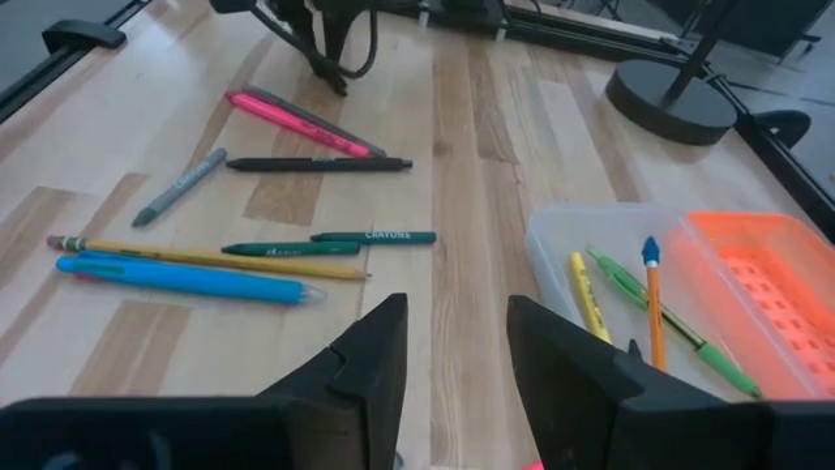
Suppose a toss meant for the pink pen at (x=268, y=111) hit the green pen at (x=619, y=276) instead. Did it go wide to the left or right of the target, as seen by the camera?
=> Right.
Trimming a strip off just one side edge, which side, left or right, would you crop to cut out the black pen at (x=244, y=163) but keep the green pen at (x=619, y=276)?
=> Left.
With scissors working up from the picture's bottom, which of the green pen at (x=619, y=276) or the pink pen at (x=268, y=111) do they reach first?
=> The green pen.
